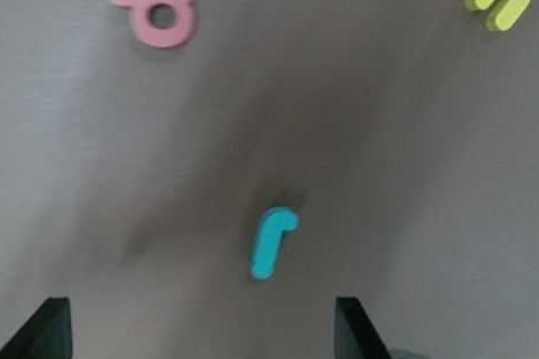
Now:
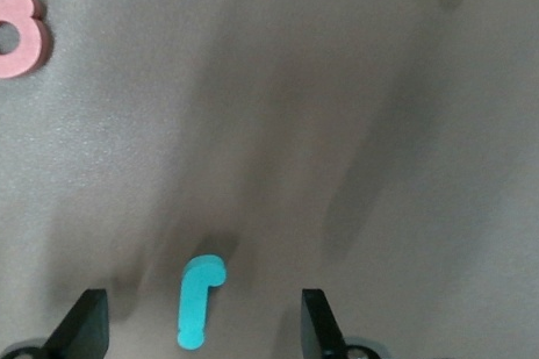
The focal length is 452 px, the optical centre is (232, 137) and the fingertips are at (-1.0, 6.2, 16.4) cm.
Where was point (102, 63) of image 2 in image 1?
[229, 46]
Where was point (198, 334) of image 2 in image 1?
[268, 266]
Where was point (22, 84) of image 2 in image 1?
[166, 53]
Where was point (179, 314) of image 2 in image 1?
[254, 249]
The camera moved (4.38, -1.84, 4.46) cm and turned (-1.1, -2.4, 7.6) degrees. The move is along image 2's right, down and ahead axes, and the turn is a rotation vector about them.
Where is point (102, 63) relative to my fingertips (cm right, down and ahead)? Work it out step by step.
Match in image 1: (229, 46)
Lens distortion: small
With the camera's turn undone = (229, 46) rotated by (1.1, 2.4, -7.6) degrees = (235, 37)
Shift in x = 235 − 102 = 133 px
Pixels from centre = 235 − 232 = 3 px
Depth = (focal length × move right − pixels from centre × move ahead) / shift = (452 × 4.38 − 3 × 4.46) / 133 = (1979.76 − 13.38) / 133 = 1966.38 / 133 = 14.8 cm
Right of the camera = (x − centre x) × depth / focal length = (102 − 232) × 14.8 / 452 = -4.3 cm
Down from the camera = (y − centre y) × depth / focal length = (63 − 137) × 14.8 / 452 = -2.4 cm
Offset = (right, down, depth) − fingertips = (-4.3, -2.4, 14.8) − (-1.0, 6.2, 16.4) = (-3.3, -8.6, -1.6) cm
Between the fingers? no
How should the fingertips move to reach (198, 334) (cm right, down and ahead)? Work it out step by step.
Match in image 1: (268, 266)
Lens distortion: small
With the camera's turn undone = (268, 266) rotated by (1.1, 2.4, -7.6) degrees = (303, 250)
Shift in x = 303 − 198 = 105 px
Pixels from centre = 303 − 232 = 71 px
Depth = (focal length × move right − pixels from centre × move ahead) / shift = (452 × 4.38 − 71 × 4.46) / 105 = (1979.76 − 316.66) / 105 = 1663.1 / 105 = 15.8 cm
Right of the camera = (x − centre x) × depth / focal length = (198 − 232) × 15.8 / 452 = -1.2 cm
Down from the camera = (y − centre y) × depth / focal length = (334 − 137) × 15.8 / 452 = 6.9 cm
Offset = (right, down, depth) − fingertips = (-1.2, 6.9, 15.8) − (-1.0, 6.2, 16.4) = (-0.2, 0.7, -0.6) cm
Between the fingers? yes
